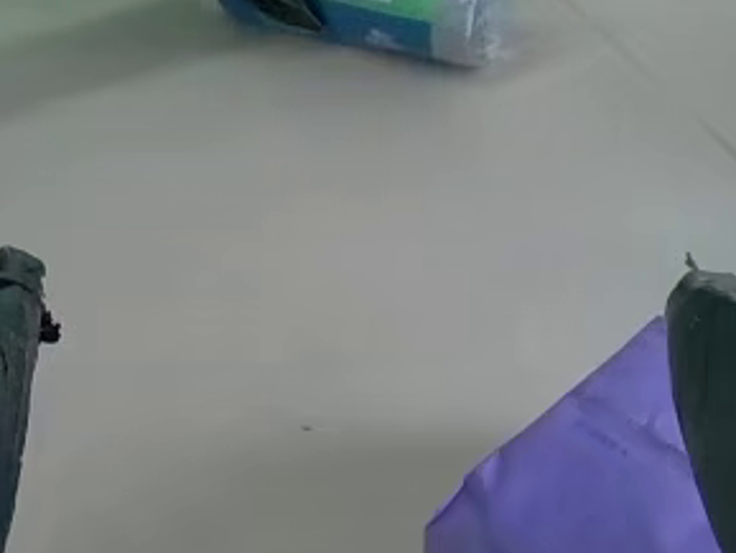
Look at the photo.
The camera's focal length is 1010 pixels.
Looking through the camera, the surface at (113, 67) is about 19 in away.
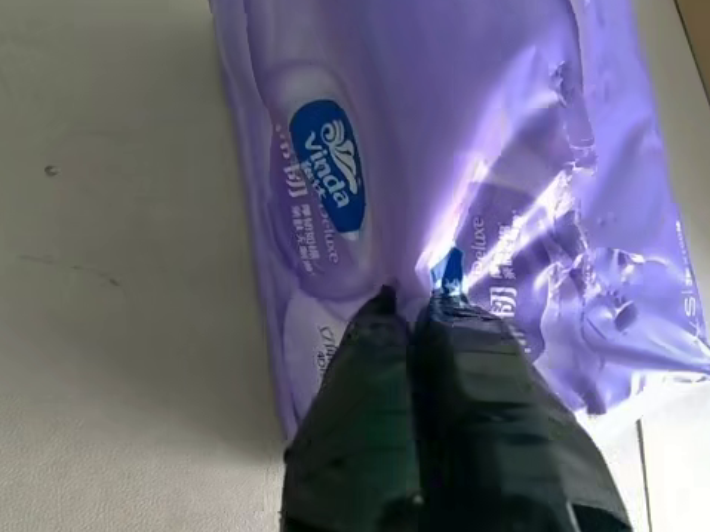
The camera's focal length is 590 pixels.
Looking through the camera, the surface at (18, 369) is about 5 in away.
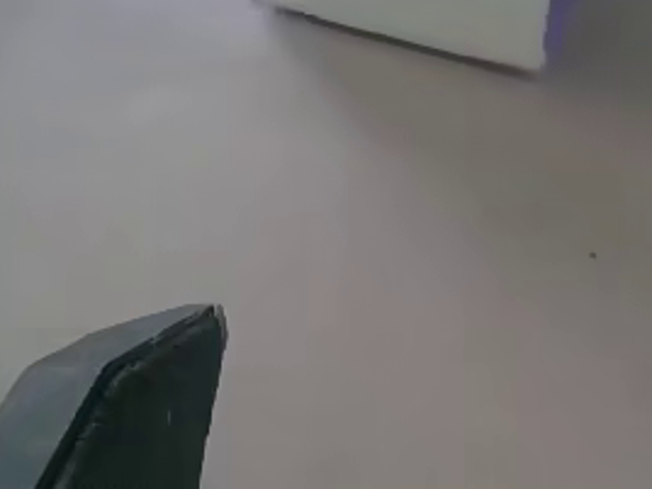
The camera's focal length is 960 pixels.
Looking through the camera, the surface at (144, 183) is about 10 in away.
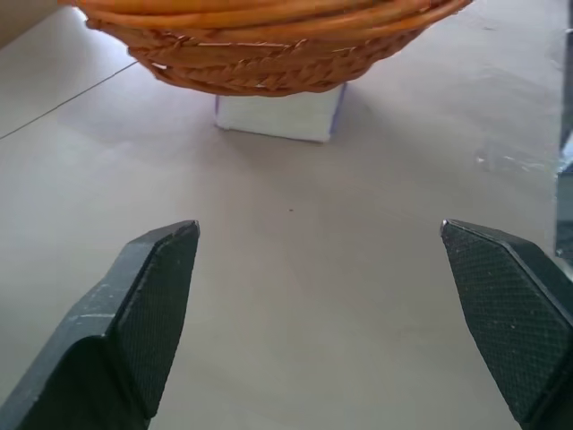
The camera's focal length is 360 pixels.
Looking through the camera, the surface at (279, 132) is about 11 in away.
